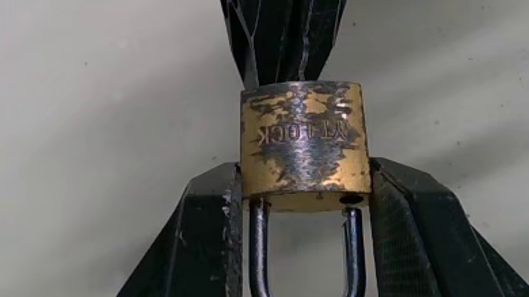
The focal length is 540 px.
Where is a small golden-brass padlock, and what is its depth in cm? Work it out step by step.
Pixel: (303, 128)
Edge pixels: (306, 82), (306, 210)
Apparent size = 210 - 82 = 128 px
Physical size ≈ 2.4 cm
Depth = focal length × physical size / apparent size = 540 × 2.4 / 128 = 10.1 cm
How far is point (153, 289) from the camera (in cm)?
6.6
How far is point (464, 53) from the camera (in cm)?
18.9
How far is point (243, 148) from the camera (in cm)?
10.1
